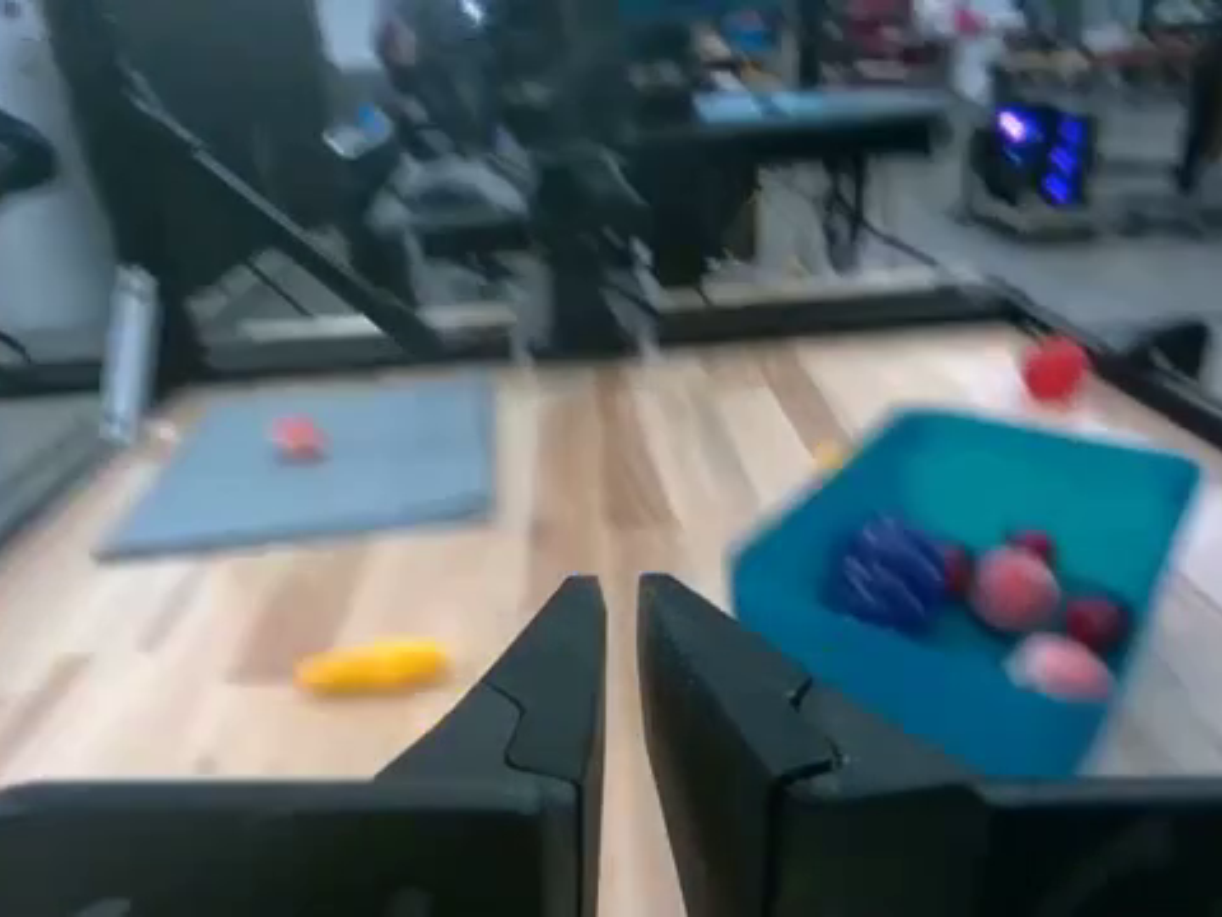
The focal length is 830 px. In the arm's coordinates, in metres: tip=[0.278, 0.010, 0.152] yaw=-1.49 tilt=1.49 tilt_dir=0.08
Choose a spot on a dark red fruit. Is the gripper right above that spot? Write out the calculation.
Dark red fruit: at (1093, 615)
Where the gripper would land: below the picture
Gap right in the picture ≈ 0.208 m
Gap up in the picture ≈ 0.182 m
Picture right, in the arm's axes = (cos(yaw), sin(yaw)) = (cos(-1.49), sin(-1.49)) = (0.081, -0.997)
Picture up, in the arm's axes = (-sin(yaw), cos(yaw)) = (0.997, 0.081)
Move = gap right · picture right + gap up · picture up = 0.208 · (0.081, -0.997) + 0.182 · (0.997, 0.081) = (0.198, -0.193) m
Goal = tip + move = (0.278, 0.010) + (0.198, -0.193) = (0.476, -0.183) m
Length of the move = √(0.198² + (-0.193)²) = 0.277 m
Lined up (within 0.02 m)? 0.277 ≥ 0.02, so no
